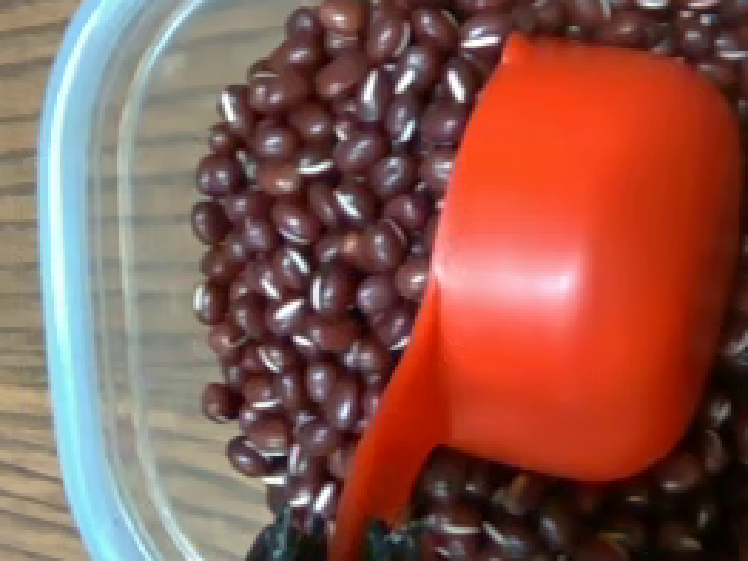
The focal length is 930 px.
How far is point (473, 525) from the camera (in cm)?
13.1
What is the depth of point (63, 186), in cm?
12.9
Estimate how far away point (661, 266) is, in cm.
10.9
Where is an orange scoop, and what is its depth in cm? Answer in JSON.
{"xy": [556, 365], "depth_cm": 10.9}
